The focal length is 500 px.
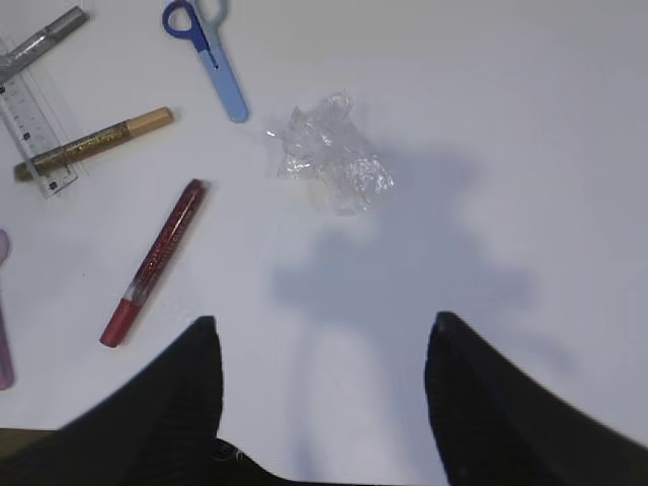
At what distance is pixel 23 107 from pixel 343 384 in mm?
340

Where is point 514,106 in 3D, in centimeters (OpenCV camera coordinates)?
(13.6, -8.4, 35.9)

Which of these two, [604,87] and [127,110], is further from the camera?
[127,110]

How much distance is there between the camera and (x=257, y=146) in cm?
37.8

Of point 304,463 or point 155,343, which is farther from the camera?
point 155,343

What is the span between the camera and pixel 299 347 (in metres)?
0.337

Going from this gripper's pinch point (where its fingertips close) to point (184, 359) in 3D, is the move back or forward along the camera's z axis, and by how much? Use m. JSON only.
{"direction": "back", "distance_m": 0.027}

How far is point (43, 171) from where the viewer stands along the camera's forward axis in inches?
15.39

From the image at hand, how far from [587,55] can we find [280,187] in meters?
0.241

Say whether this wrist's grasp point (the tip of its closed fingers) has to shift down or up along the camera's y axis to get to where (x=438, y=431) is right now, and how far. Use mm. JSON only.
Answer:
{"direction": "down", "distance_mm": 20}

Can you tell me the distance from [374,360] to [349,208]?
10.7 centimetres

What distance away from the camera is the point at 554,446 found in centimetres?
6.8

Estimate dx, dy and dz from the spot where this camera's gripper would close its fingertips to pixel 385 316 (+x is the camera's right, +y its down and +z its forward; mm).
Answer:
(41, 37, 214)

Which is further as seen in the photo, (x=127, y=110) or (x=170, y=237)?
(x=127, y=110)

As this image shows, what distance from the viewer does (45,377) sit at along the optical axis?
355 millimetres

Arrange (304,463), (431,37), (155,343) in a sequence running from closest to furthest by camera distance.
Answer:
(304,463)
(155,343)
(431,37)

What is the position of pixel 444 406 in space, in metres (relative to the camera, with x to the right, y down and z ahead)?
(0.025, 0.038, 0.105)

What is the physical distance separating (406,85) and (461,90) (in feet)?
0.131

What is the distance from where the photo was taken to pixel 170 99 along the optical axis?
397 millimetres

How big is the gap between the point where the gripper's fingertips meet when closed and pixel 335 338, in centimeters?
22.1

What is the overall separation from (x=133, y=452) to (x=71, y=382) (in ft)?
1.091

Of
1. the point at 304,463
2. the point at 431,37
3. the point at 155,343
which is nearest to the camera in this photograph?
the point at 304,463

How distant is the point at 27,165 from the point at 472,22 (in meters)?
0.360

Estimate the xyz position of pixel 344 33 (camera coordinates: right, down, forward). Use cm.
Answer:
(1.5, -14.9, 39.1)

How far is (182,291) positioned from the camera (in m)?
0.358

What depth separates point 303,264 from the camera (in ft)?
1.151

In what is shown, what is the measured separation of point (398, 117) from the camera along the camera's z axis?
0.368 metres
